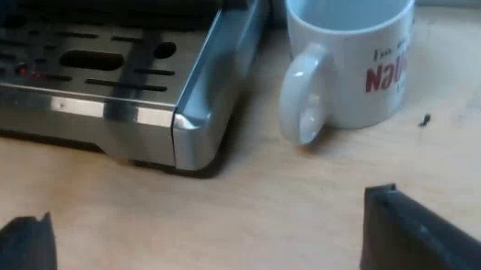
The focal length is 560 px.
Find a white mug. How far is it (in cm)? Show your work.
Location: (352, 47)
Edge pixels: (290, 48), (407, 55)
Apparent size = sqrt((407 - 290)^2 + (55 - 48)^2) = 117 px
Real size: about 7.6 cm
Depth = focal length * real size / apparent size = 560 * 7.6 / 117 = 36.4 cm
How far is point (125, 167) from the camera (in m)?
0.431
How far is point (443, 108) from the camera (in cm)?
41.0
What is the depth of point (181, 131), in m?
0.378
